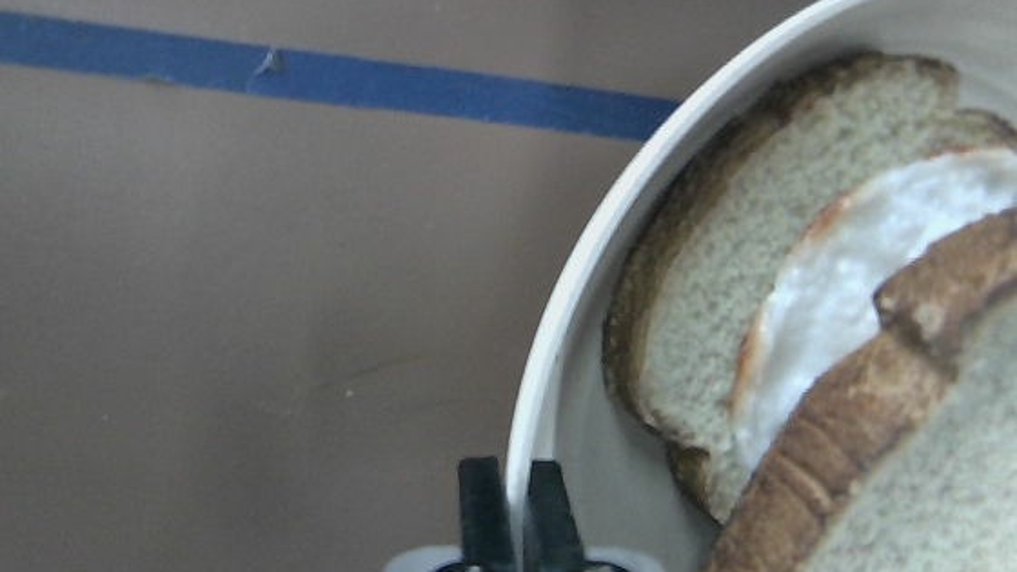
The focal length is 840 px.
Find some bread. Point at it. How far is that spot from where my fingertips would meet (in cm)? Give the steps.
Where the fingertips would meet: at (506, 515), depth: about 16.0 cm
Bread: at (865, 115), depth: about 18.2 cm
Ahead = object depth - fingertip depth = 18.2 - 16.0 = 2.2 cm
Right of the fingertips: about 7.9 cm
Down from the fingertips: about -7.9 cm
Distance = sqrt(ahead^2 + right^2 + down^2) = sqrt(2.2^2 + 7.9^2 + (-7.9)^2) = 11.4 cm
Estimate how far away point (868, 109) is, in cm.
18.2
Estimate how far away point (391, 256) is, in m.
0.183
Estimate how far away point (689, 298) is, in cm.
17.9
